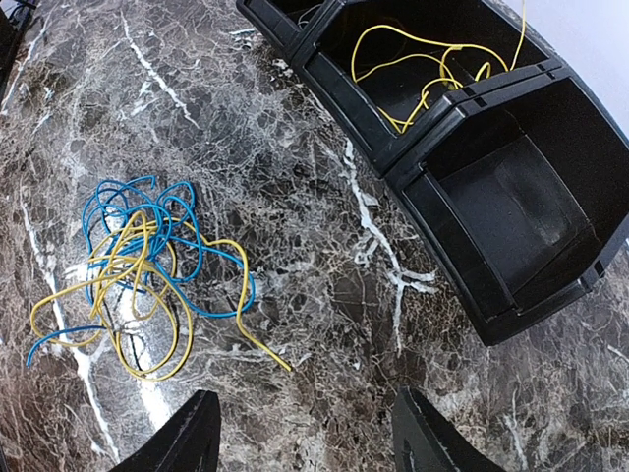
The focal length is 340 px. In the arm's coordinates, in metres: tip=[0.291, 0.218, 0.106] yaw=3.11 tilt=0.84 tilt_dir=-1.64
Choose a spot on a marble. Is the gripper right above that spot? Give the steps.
Marble: at (128, 88)
Going straight down, the gripper lands at: (300, 389)
Offset right in the picture ≈ -0.166 m
Offset up in the picture ≈ 0.247 m
Picture right, in the arm's axes = (cos(yaw), sin(yaw)) = (cos(3.11), sin(3.11)) = (-1.000, 0.032)
Picture up, in the arm's axes = (-sin(yaw), cos(yaw)) = (-0.032, -1.000)
Move = offset right × picture right + offset up × picture up = -0.166 × (-1.000, 0.032) + 0.247 × (-0.032, -1.000) = (0.158, -0.252) m
New position = tip + move = (0.291, 0.218) + (0.158, -0.252) = (0.449, -0.034) m
Distance to move = √(0.158² + (-0.252)²) = 0.297 m
Lined up (within 0.02 m)? 0.297 ≥ 0.02, so no
